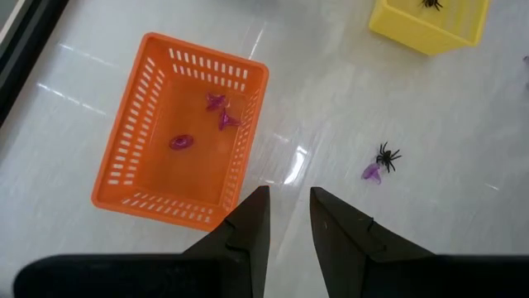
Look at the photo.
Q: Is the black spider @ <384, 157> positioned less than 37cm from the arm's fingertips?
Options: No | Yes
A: Yes
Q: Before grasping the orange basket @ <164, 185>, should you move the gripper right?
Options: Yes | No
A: No
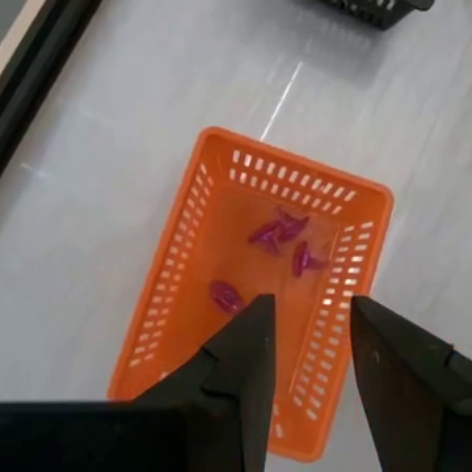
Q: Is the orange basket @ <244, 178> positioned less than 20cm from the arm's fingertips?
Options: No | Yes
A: Yes
